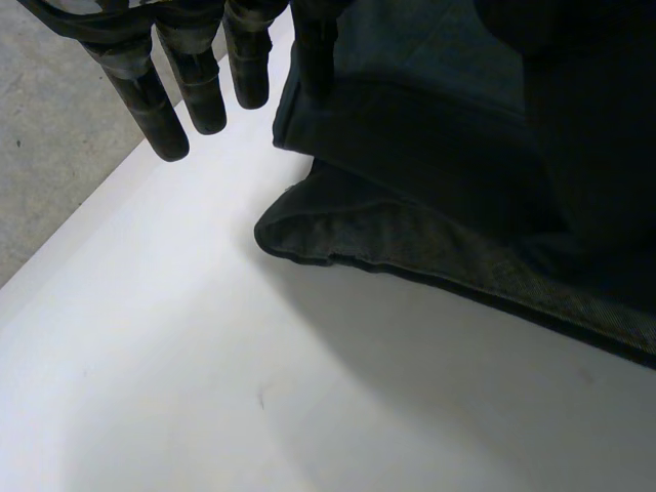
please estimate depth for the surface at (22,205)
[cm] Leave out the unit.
52.3
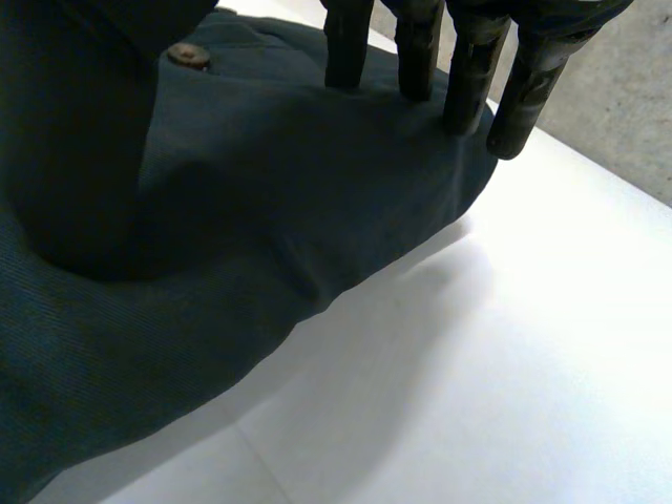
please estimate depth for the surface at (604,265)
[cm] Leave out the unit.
37.4
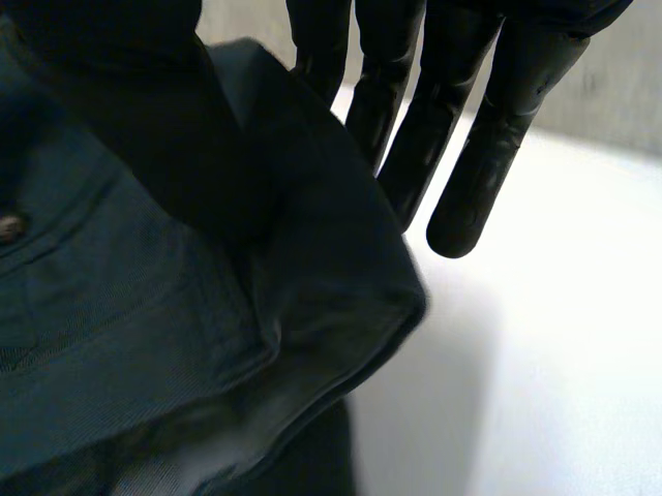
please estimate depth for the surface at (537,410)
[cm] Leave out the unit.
28.8
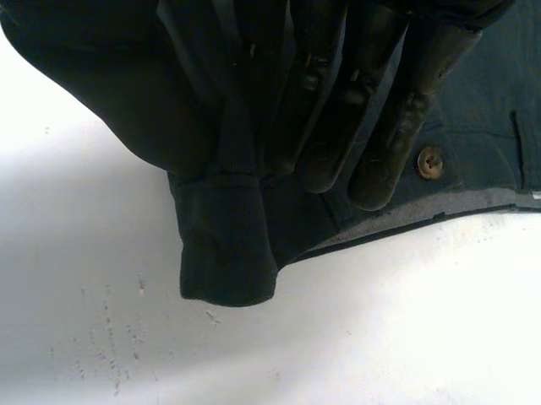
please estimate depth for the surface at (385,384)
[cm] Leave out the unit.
30.5
